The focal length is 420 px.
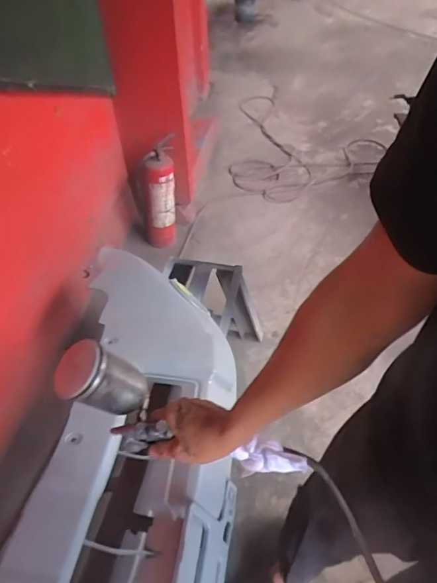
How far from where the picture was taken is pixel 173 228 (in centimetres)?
200.9

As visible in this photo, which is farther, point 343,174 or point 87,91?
point 343,174

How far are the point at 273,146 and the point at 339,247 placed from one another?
2.982 ft

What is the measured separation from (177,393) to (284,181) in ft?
5.469

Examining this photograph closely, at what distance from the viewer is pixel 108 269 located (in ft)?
3.964

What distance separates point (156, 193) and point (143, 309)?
0.779m

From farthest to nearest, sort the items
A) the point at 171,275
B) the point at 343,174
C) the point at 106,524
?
the point at 343,174
the point at 171,275
the point at 106,524

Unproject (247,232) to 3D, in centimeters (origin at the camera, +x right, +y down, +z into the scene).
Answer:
(14.2, -28.3, 203.8)

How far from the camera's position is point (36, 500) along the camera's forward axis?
0.689 metres

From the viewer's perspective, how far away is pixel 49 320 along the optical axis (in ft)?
4.799

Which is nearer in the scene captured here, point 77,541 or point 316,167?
point 77,541

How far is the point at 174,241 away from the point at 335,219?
821 mm

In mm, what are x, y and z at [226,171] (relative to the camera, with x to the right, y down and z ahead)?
(48, -694, 2454)

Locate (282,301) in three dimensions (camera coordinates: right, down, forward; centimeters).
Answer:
(27.8, 4.5, 183.7)

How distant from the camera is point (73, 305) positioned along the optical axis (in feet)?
4.853

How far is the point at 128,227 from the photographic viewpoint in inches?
73.28

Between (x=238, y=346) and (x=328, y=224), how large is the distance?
0.893 meters

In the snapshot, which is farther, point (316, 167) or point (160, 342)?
point (316, 167)

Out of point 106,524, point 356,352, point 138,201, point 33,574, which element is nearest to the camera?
point 356,352

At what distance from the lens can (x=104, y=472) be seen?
748 mm

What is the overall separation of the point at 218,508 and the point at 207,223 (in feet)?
4.956

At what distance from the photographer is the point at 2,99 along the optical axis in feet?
3.524

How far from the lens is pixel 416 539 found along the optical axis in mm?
536
